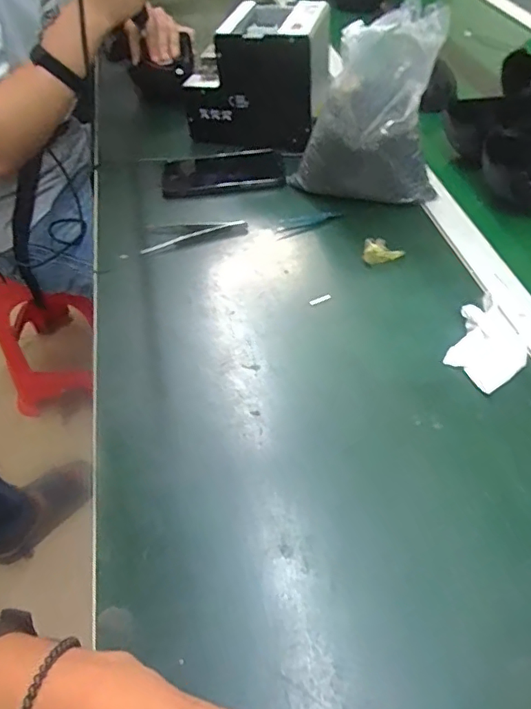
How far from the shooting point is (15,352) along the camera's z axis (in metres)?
1.287

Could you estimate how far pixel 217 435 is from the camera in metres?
0.439

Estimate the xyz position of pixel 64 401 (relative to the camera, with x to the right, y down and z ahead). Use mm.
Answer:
(-516, 121, 1359)

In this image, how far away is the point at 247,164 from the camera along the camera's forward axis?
0.698m

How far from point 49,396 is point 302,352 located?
1045 mm

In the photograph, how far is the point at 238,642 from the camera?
0.334 meters

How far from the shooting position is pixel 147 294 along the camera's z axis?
56.1 centimetres

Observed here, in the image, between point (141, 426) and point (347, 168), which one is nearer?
point (141, 426)

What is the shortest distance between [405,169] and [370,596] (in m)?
0.457

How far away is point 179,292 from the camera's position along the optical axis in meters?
0.560

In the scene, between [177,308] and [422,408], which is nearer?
[422,408]

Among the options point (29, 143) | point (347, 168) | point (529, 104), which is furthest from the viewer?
point (29, 143)

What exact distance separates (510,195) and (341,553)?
19.29 inches

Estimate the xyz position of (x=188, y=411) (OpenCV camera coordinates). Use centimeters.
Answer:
(-6.7, 4.9, 45.6)

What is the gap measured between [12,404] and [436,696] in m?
1.318

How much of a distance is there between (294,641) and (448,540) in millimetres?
132

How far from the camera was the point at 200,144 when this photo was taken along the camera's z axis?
2.547 feet

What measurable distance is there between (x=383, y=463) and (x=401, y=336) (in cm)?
13.8

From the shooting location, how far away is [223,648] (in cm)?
33.2

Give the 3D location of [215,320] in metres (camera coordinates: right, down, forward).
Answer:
(-0.050, -0.034, 0.527)

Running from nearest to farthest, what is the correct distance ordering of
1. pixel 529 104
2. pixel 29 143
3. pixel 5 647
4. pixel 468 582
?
pixel 5 647
pixel 468 582
pixel 529 104
pixel 29 143

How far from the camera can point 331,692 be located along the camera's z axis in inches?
12.39
